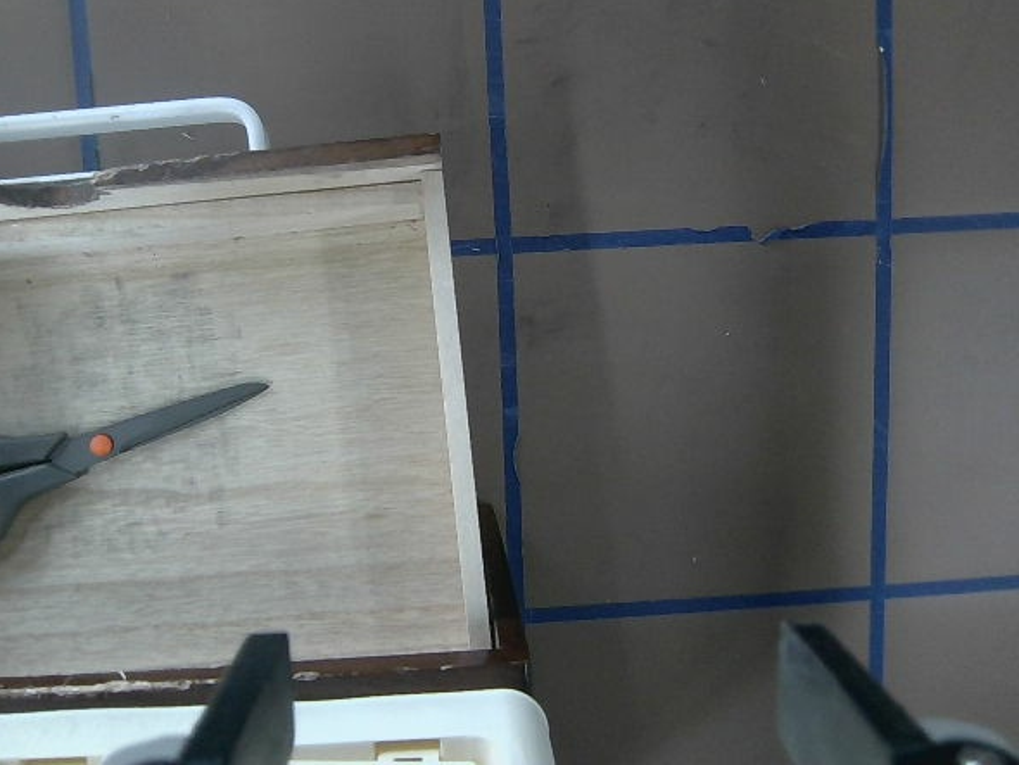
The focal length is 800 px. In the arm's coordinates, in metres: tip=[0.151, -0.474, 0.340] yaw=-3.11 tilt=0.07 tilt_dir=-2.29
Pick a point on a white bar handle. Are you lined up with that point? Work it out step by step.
White bar handle: at (199, 109)
Where the gripper would land: (470, 417)
Gap right in the image ~ -0.118 m
Gap up in the image ~ 0.157 m
Image right, in the arm's axes = (cos(yaw), sin(yaw)) = (cos(-3.11), sin(-3.11)) = (-1.000, -0.032)
Image up, in the arm's axes = (-sin(yaw), cos(yaw)) = (0.032, -1.000)
Move = gap right * image right + gap up * image up = -0.118 * (-1.000, -0.032) + 0.157 * (0.032, -1.000) = (0.123, -0.153) m
Goal = tip + move = (0.151, -0.474) + (0.123, -0.153) = (0.274, -0.627) m
Distance to move = sqrt(0.123**2 + (-0.153)**2) = 0.196 m
Lined up (within 0.02 m)? 0.196 >= 0.02, so no
